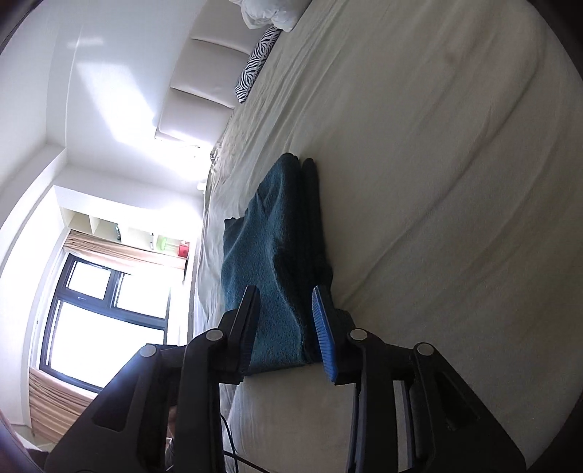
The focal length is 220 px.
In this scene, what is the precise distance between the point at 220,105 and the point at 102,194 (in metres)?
1.511

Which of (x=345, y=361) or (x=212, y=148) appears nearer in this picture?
(x=345, y=361)

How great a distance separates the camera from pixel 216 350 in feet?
0.233

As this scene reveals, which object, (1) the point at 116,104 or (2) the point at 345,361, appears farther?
(1) the point at 116,104

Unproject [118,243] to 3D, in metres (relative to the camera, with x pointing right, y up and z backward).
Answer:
(-2.076, -0.128, -2.148)

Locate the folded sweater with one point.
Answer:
(262, 255)

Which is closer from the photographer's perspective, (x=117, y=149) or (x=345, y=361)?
(x=345, y=361)

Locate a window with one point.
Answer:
(102, 306)

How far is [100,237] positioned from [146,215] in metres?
0.886

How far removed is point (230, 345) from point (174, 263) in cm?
271.8

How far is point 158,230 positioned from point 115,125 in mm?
1253

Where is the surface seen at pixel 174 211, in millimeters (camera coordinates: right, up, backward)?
(-1192, 224, -2108)

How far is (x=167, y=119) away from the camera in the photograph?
5.282 feet

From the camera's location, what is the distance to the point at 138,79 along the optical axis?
1.310 metres

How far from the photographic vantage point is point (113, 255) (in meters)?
2.058

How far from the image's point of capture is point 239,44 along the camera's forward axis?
122.4cm

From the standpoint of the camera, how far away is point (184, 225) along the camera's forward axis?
220.3 centimetres

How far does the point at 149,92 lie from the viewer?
1.438 meters

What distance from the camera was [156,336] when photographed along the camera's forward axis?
199.0cm
